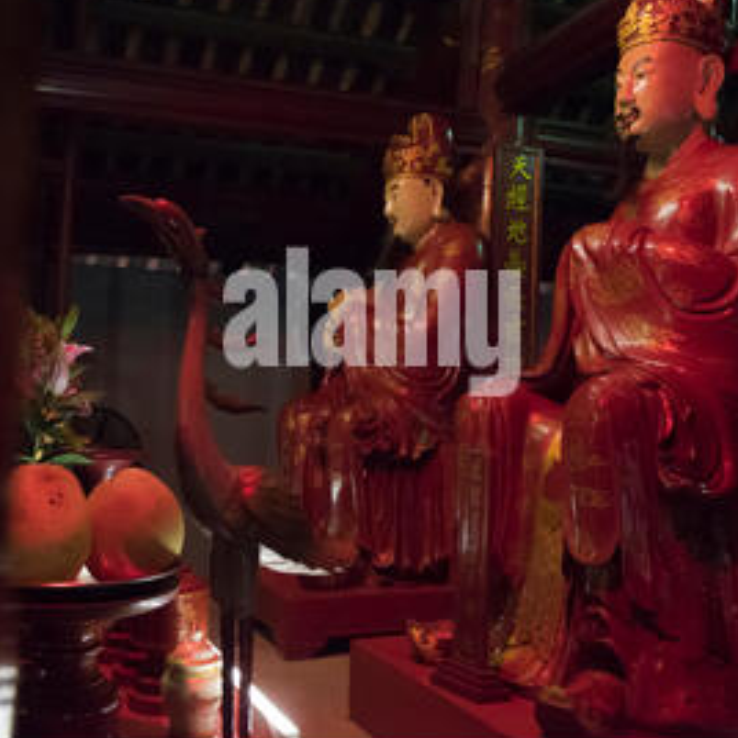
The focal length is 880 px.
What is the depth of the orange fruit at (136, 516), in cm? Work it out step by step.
Edges: (134, 466), (134, 578)
True span: about 19.9 cm
Span in the image = 578 - 466 = 112 px
Depth = focal length * true span / span in the image = 880 * 19.9 / 112 = 156.4 cm
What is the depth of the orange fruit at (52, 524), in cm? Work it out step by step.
Edges: (47, 463), (47, 584)
True span: about 20.1 cm
Span in the image = 584 - 463 = 121 px
Depth = focal length * true span / span in the image = 880 * 20.1 / 121 = 146.2 cm
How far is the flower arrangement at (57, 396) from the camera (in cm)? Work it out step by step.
Edges: (70, 307), (62, 464)
True span: about 34.2 cm
Span in the image = sqrt((70 - 62)^2 + (464 - 307)^2) = 157 px
Depth = focal length * true span / span in the image = 880 * 34.2 / 157 = 191.7 cm
